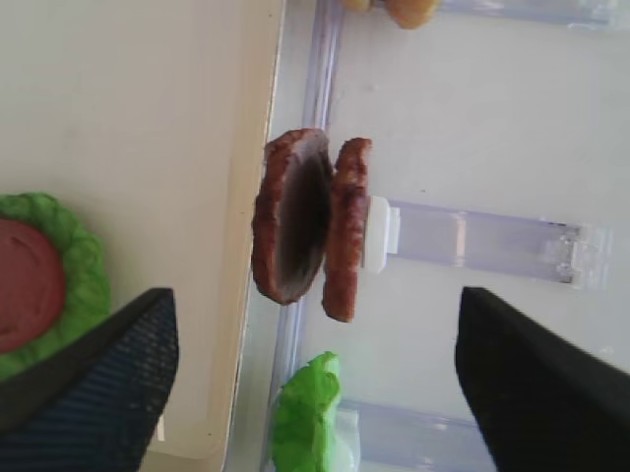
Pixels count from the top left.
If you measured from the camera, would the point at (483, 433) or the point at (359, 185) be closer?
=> point at (483, 433)
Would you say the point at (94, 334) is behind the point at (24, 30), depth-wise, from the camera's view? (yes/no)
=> No.
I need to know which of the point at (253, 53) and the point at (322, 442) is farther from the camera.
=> point at (253, 53)
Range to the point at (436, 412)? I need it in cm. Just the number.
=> 29.1
